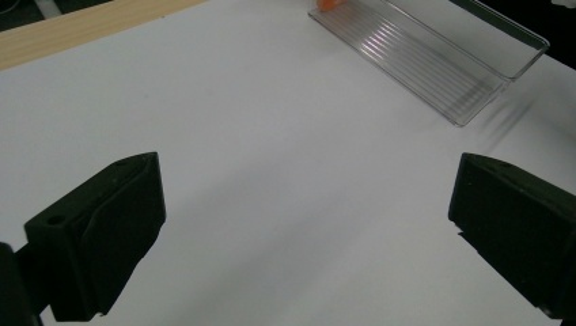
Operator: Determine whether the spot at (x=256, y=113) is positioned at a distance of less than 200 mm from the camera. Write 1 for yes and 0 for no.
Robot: 0
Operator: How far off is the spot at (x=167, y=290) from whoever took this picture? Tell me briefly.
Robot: Looks like 211 mm.
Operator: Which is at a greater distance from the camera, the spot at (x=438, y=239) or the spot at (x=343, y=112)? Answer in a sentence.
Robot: It would be the spot at (x=343, y=112).
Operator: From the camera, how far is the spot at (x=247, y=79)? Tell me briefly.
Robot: Looks like 330 mm.
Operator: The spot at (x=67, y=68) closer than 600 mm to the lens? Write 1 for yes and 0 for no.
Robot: 1
